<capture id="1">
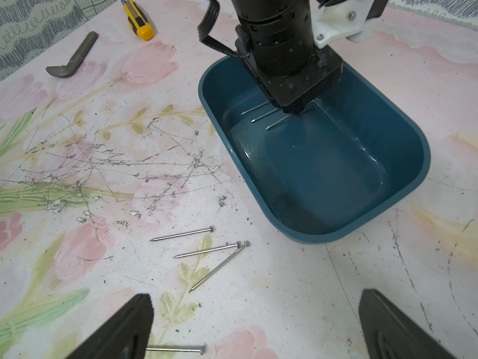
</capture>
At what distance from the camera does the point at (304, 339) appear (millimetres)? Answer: 207 mm
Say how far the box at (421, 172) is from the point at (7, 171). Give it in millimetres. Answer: 541 mm
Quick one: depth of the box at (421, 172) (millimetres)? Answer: 186 mm
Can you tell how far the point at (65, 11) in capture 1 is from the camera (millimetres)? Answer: 535 mm
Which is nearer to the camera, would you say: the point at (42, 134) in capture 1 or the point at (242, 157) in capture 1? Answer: the point at (242, 157) in capture 1
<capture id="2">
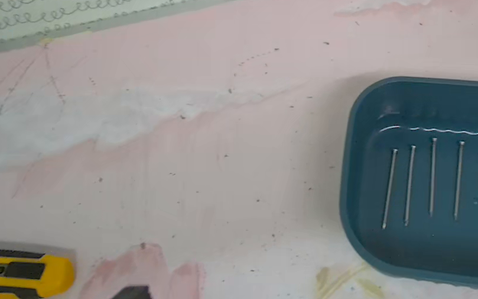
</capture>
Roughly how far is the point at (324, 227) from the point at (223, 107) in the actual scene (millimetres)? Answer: 175 mm
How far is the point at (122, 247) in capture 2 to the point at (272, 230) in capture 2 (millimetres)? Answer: 138 mm
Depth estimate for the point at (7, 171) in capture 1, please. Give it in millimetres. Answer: 369 mm
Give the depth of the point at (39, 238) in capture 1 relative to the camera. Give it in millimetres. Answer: 307 mm
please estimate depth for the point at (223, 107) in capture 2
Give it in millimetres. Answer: 470 mm
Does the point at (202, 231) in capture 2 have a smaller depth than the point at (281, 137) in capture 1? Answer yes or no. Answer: no
